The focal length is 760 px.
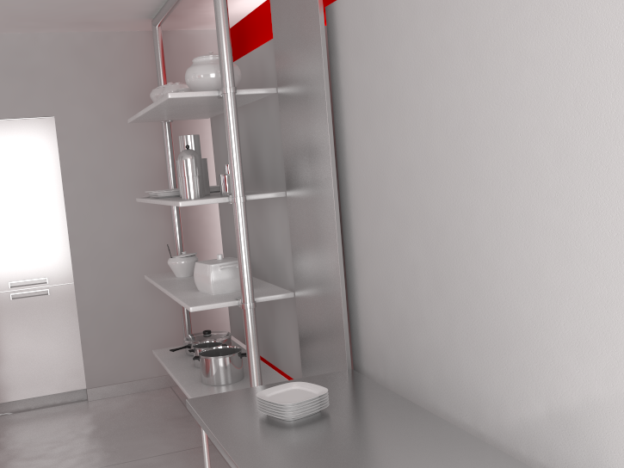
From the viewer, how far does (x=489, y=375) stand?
7.63 feet

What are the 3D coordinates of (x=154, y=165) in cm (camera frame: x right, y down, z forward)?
(-114, -50, 555)

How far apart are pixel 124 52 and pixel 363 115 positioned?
3.02 meters

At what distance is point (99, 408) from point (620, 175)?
14.3 ft

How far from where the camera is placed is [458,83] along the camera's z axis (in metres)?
2.32

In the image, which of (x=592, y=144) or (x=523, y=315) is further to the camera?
(x=523, y=315)

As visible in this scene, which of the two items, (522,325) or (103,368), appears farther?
(103,368)

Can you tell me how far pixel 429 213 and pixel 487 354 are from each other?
1.69ft

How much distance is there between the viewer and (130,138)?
547cm

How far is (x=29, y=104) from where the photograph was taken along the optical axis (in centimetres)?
523

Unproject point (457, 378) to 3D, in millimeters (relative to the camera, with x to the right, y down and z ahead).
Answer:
(479, 478, 2508)

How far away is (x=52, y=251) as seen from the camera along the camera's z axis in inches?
210

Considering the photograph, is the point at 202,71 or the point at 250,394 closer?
the point at 250,394

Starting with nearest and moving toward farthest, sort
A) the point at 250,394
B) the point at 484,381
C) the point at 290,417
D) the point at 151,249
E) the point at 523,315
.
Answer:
the point at 523,315
the point at 484,381
the point at 290,417
the point at 250,394
the point at 151,249

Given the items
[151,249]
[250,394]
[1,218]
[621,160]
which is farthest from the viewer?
[151,249]

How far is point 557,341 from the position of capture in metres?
2.00

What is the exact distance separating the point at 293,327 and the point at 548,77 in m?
2.41

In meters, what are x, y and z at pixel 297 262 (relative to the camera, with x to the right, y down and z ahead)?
(-0.07, 0.14, 3.67)

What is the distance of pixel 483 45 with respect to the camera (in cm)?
217

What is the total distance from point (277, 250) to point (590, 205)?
2500mm

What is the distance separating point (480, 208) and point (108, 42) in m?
3.88

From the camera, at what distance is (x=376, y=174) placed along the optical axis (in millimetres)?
2913

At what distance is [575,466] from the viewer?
1987 mm
